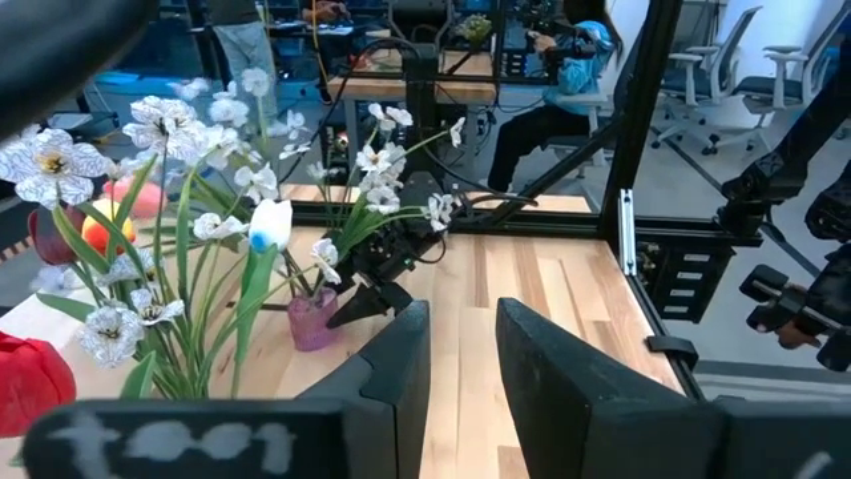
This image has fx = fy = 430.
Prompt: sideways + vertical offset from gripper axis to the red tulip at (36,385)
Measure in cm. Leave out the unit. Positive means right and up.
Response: (-16.5, -5.5)

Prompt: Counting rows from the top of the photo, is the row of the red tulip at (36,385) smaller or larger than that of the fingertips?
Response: larger

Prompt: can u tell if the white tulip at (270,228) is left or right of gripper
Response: left

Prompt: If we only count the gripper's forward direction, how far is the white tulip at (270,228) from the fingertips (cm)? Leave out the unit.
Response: 23.9

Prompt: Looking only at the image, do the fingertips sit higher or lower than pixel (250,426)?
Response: higher

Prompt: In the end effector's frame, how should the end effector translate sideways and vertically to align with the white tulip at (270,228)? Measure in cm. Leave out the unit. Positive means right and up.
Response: (-14.1, -5.3)

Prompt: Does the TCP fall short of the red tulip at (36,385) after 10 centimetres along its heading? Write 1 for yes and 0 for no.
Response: 0

